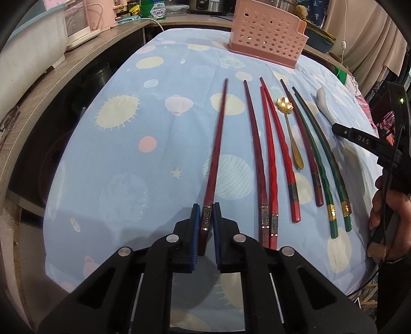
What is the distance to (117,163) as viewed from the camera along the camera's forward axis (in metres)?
0.14

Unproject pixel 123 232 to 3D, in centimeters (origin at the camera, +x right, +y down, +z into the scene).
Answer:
(-6.9, 5.5, 11.1)

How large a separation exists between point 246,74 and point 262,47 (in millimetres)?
133

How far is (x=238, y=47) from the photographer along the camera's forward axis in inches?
11.00

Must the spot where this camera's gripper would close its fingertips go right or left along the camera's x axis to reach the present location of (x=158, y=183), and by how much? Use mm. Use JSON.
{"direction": "left", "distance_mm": 42}

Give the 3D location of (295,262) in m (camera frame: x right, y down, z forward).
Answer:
(0.038, 0.041, 0.050)

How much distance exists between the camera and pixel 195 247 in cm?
7.0

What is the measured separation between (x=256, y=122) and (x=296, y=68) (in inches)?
11.57

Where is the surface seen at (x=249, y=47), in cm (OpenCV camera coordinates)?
(10.1, -27.3, 27.7)

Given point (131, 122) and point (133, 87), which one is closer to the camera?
point (131, 122)

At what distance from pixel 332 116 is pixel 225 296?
307 millimetres

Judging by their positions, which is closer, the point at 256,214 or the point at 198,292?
the point at 198,292

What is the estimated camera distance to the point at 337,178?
0.15 m

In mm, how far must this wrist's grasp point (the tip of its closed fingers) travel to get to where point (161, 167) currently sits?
55

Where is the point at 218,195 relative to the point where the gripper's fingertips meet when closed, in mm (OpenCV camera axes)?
(11, -9, 3)

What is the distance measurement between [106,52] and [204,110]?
501 millimetres

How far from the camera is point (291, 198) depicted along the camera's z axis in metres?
0.14

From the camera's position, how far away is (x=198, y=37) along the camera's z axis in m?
0.33

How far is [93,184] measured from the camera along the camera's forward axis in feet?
0.42

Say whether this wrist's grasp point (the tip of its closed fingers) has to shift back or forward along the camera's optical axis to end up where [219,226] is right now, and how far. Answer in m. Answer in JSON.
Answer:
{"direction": "back", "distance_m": 0.045}

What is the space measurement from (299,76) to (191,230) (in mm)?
389

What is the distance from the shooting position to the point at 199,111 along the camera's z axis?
18.0 cm

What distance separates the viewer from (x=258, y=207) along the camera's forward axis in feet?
0.43

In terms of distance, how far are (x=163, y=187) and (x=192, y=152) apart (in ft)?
0.14

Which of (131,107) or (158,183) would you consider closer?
(158,183)

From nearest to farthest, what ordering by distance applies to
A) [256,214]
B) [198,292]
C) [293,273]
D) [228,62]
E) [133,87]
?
1. [293,273]
2. [198,292]
3. [256,214]
4. [133,87]
5. [228,62]

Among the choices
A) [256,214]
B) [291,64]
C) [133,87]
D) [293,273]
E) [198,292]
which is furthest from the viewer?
[291,64]
